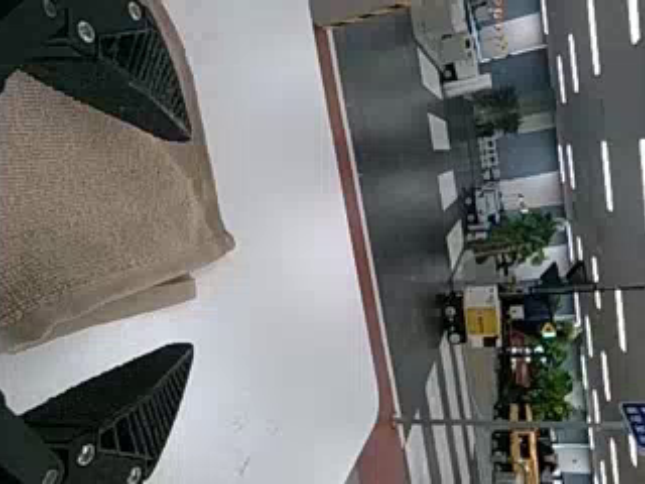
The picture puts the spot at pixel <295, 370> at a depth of 45.8 cm.
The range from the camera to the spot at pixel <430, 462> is 402.1 cm.
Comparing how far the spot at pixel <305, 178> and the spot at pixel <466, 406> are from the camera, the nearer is the spot at pixel <305, 178>.
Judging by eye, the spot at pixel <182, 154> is 32.2 cm from the camera.
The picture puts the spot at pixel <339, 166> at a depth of 311.9 cm.
